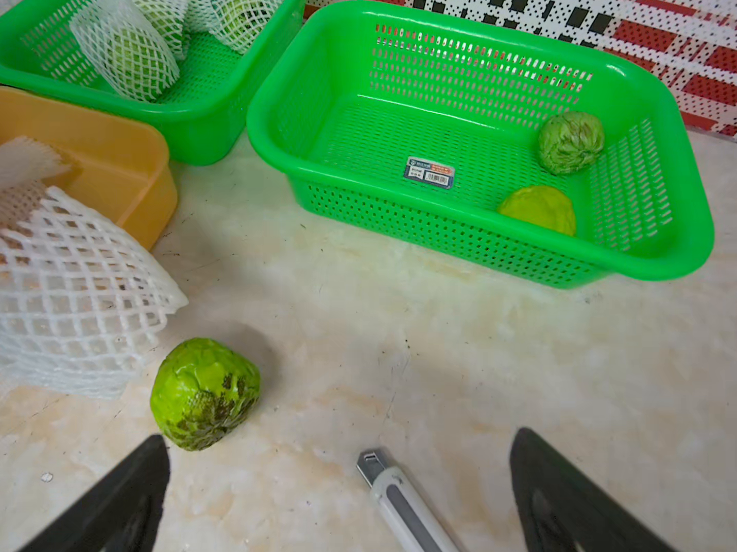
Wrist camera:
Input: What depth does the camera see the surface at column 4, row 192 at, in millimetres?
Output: 285 millimeters
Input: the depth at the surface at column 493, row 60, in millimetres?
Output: 400 millimeters
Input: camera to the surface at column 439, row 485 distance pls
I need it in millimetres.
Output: 266 millimeters
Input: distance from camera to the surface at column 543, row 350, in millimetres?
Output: 328 millimeters
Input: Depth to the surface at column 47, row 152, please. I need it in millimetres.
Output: 328 millimeters
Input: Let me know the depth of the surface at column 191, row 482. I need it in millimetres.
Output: 241 millimeters
